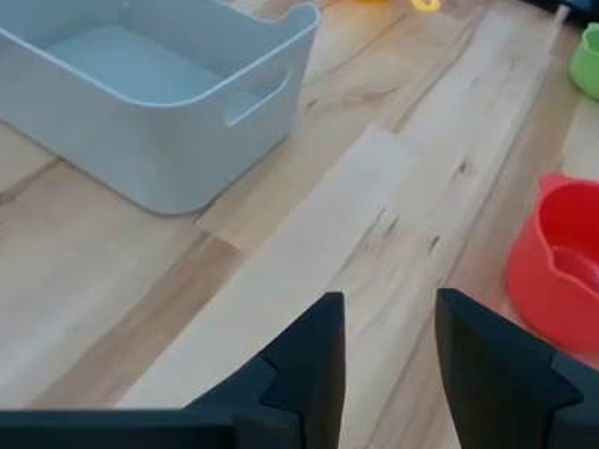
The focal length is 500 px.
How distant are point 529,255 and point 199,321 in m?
0.165

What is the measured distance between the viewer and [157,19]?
0.371 meters

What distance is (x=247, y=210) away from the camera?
29.2cm

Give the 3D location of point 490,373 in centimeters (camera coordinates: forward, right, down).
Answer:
(7.3, 2.9, 2.2)

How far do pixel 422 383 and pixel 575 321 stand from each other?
80 mm

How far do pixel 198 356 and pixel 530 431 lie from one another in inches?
7.45

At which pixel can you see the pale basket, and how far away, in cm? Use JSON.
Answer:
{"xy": [111, 69], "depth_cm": 36.0}

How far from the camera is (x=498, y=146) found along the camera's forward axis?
0.362 metres

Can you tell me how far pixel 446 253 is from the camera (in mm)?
288

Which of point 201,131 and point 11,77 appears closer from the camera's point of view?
point 201,131

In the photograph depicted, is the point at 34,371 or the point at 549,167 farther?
the point at 549,167

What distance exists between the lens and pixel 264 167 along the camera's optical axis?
1.040 feet

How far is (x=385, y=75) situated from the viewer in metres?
0.405

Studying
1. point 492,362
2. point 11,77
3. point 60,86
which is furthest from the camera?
point 11,77

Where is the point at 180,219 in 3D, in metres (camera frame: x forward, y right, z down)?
(0.283, -0.066, -0.003)

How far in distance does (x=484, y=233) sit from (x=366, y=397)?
5.34 inches

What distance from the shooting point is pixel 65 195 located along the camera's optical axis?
0.285m

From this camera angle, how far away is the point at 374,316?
0.255m
